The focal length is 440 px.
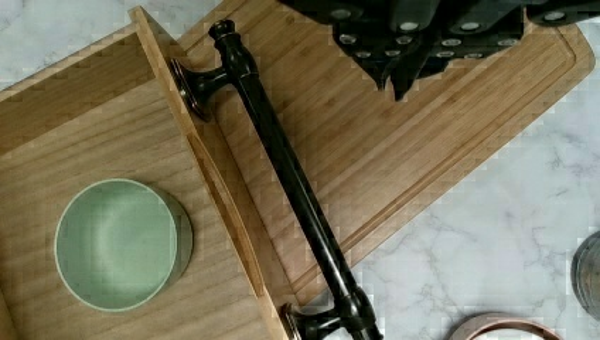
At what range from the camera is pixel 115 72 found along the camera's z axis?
0.409 meters

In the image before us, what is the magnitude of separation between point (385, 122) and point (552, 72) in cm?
16.7

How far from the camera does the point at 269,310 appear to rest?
1.057ft

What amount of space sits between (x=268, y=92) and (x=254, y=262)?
0.608 ft

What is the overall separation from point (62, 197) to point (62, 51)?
0.539 ft

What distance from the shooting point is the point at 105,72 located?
40.2 centimetres

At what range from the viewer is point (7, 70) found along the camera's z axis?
0.485 meters

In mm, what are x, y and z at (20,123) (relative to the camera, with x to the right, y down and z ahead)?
(-273, -39, 417)

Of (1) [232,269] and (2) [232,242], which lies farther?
(1) [232,269]

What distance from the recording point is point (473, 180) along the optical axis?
0.433m

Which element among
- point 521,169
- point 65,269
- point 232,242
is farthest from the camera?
point 521,169

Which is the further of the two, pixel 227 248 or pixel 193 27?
pixel 193 27

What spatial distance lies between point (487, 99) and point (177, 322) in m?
0.368

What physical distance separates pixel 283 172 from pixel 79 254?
8.29 inches

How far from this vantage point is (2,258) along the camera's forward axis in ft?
1.444

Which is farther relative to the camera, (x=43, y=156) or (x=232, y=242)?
(x=43, y=156)

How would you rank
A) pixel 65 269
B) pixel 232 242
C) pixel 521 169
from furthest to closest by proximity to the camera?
pixel 521 169
pixel 65 269
pixel 232 242

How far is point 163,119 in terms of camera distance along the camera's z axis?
0.440 metres

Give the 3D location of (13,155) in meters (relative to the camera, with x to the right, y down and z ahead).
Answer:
(-0.303, -0.011, 0.453)

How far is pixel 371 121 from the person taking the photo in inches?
17.15

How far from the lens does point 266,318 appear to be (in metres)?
0.322

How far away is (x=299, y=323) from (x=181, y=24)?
331 millimetres

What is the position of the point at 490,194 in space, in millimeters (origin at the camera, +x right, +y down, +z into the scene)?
(181, 29, 430)
